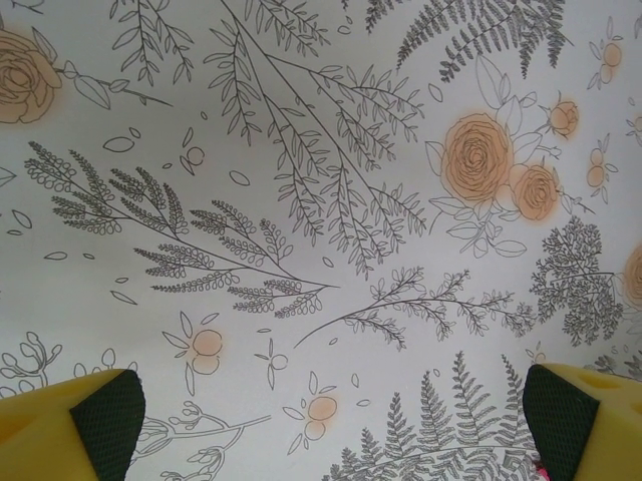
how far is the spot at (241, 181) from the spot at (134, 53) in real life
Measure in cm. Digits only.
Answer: 5.2
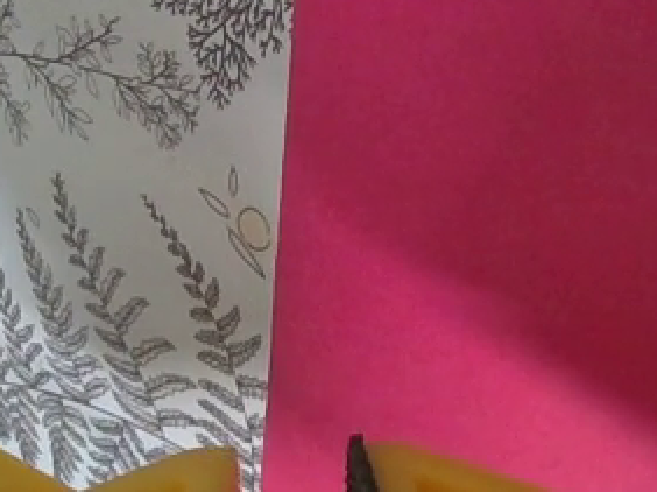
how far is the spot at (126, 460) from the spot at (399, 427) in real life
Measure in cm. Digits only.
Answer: 8.1
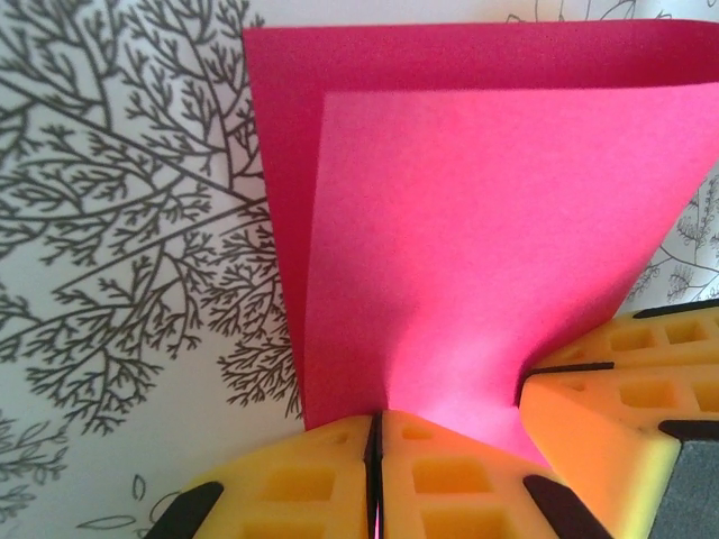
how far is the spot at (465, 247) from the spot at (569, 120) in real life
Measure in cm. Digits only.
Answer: 3.1
